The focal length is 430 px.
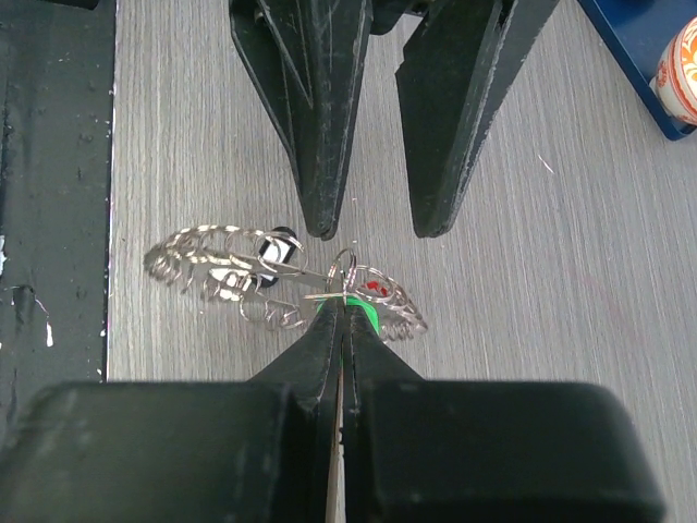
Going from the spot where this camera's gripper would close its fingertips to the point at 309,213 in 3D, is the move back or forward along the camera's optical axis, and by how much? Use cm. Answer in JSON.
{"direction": "back", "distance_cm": 1.9}

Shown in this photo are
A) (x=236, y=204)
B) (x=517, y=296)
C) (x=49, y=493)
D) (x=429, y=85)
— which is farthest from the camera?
(x=517, y=296)

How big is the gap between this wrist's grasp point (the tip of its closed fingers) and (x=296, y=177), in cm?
4.9

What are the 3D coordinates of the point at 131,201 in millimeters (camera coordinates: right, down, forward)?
(-148, -40, 286)

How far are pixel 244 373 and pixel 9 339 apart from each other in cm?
14.1

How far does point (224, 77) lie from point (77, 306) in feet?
0.63

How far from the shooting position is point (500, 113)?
1.309ft

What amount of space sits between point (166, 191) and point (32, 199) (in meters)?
0.08

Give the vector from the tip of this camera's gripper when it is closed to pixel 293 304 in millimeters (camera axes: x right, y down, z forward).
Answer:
(-38, 13, 159)

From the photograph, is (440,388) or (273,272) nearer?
(440,388)

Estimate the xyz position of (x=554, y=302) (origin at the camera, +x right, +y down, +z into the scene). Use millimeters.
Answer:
(185, 37, 384)

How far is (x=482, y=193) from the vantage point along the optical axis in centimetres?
37.8

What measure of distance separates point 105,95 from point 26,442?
0.32 m

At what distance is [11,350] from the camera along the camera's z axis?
0.25m

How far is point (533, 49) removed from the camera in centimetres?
42.7

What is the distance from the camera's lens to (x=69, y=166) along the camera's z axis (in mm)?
278

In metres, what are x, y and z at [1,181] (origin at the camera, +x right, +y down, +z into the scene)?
(-0.218, -0.050, 0.264)

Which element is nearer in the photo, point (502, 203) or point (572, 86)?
point (502, 203)

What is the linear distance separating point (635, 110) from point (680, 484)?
37.7cm

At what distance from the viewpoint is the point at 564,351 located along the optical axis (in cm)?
37.8

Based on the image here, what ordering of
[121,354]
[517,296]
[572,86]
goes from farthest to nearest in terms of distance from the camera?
[572,86]
[517,296]
[121,354]

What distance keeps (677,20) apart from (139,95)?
1.972 ft

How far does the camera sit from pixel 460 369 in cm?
34.3

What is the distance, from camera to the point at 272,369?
3.42 inches

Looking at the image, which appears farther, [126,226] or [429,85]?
[126,226]

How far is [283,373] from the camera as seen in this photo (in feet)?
0.28

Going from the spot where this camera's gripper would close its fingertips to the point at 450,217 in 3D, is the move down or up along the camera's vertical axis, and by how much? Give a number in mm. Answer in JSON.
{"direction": "up", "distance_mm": 32}
